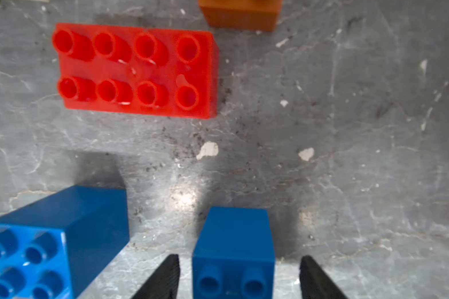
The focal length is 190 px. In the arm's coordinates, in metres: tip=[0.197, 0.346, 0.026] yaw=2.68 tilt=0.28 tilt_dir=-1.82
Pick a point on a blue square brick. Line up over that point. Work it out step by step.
Blue square brick: pixel (233, 250)
Going straight down, the gripper lands at: (243, 264)
Offset right in the picture ≈ -0.003 m
Offset up in the picture ≈ 0.019 m
Picture right, in the arm's axes = (cos(yaw), sin(yaw)) = (cos(2.68), sin(2.68)) = (-0.895, 0.445)
Picture up, in the arm's axes = (-sin(yaw), cos(yaw)) = (-0.445, -0.895)
Move = offset right × picture right + offset up × picture up = -0.003 × (-0.895, 0.445) + 0.019 × (-0.445, -0.895) = (-0.006, -0.018) m
New position = tip + move = (0.197, 0.346) + (-0.006, -0.018) = (0.191, 0.328) m
Length of the move = √((-0.006)² + (-0.018)²) = 0.019 m
Lined up before moving (within 0.02 m)? 0.019 < 0.02, so yes
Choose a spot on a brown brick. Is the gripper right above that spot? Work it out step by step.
Brown brick: pixel (241, 6)
Going straight down, the gripper lands at: (243, 264)
Offset right in the picture ≈ -0.001 m
Offset up in the picture ≈ 0.106 m
Picture right, in the arm's axes = (cos(yaw), sin(yaw)) = (cos(2.68), sin(2.68)) = (-0.895, 0.445)
Picture up, in the arm's axes = (-sin(yaw), cos(yaw)) = (-0.445, -0.895)
Move = offset right × picture right + offset up × picture up = -0.001 × (-0.895, 0.445) + 0.106 × (-0.445, -0.895) = (-0.046, -0.095) m
New position = tip + move = (0.197, 0.346) + (-0.046, -0.095) = (0.151, 0.251) m
Length of the move = √((-0.046)² + (-0.095)²) = 0.106 m
Lined up (within 0.02 m)? 0.106 ≥ 0.02, so no
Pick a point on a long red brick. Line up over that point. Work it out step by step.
Long red brick: pixel (135, 71)
Going straight down, the gripper lands at: (243, 264)
Offset right in the picture ≈ -0.047 m
Offset up in the picture ≈ 0.084 m
Picture right, in the arm's axes = (cos(yaw), sin(yaw)) = (cos(2.68), sin(2.68)) = (-0.895, 0.445)
Picture up, in the arm's axes = (-sin(yaw), cos(yaw)) = (-0.445, -0.895)
Move = offset right × picture right + offset up × picture up = -0.047 × (-0.895, 0.445) + 0.084 × (-0.445, -0.895) = (0.005, -0.096) m
New position = tip + move = (0.197, 0.346) + (0.005, -0.096) = (0.202, 0.250) m
Length of the move = √(0.005² + (-0.096)²) = 0.096 m
Lined up before moving (within 0.02 m)? 0.096 ≥ 0.02, so no
